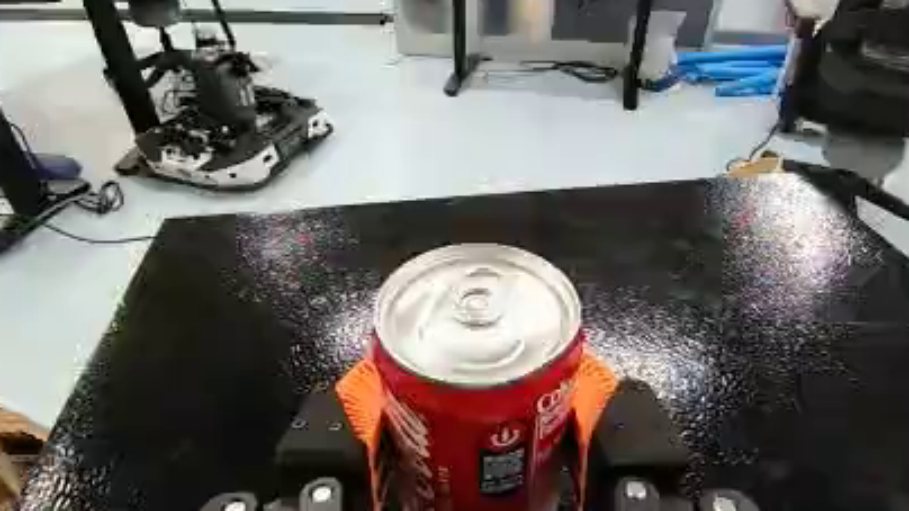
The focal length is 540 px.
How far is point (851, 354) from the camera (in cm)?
27.0
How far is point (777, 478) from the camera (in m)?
0.218
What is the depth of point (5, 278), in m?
1.545
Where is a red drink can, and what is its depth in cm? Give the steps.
Pixel: (480, 318)
Opposite edges: (385, 410), (570, 410)
Apparent span = 570 - 385 = 185 px
True span: about 4.9 cm
Depth = focal length * true span / apparent span = 540 * 4.9 / 185 = 14.3 cm
